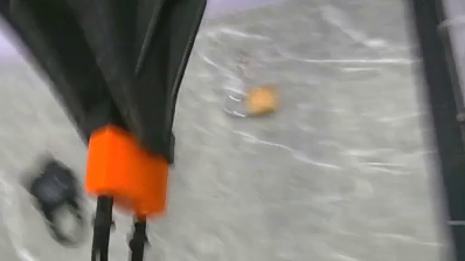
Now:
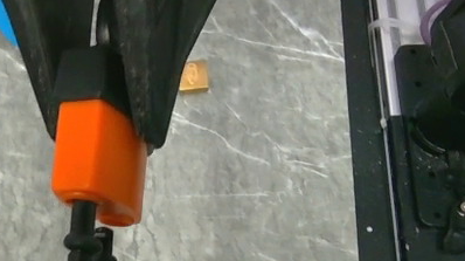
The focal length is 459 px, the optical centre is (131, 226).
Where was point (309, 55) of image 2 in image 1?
[375, 63]
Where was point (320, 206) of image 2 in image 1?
[397, 203]
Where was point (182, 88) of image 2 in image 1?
[251, 111]
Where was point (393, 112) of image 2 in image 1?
out of view
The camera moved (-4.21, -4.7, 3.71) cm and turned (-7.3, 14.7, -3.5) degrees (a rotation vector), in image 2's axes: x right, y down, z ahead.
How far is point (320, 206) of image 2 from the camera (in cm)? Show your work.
In image 1: (397, 203)
Lens distortion: small
Without the rotation = (397, 203) rotated by (7.3, -14.7, 3.5) degrees = (262, 160)
Disparity in x = 262 - 320 = -58 px
Pixels from centre = 262 - 131 = 131 px
Depth = (focal length * move right - pixels from centre * move ahead) / disparity = (459 * (-4.21) - 131 * 3.71) / (-58) = (-1932.39 - 486.01) / (-58) = -2418.4 / (-58) = 41.7 cm
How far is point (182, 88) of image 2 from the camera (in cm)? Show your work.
In image 1: (251, 111)
Lens distortion: small
Without the rotation = (251, 111) rotated by (7.3, -14.7, 3.5) degrees = (141, 56)
Disparity in x = 141 - 182 = -41 px
Pixels from centre = 141 - 131 = 10 px
Depth = (focal length * move right - pixels from centre * move ahead) / disparity = (459 * (-4.21) - 10 * 3.71) / (-41) = (-1932.39 - 37.1) / (-41) = -1969.49 / (-41) = 48.0 cm
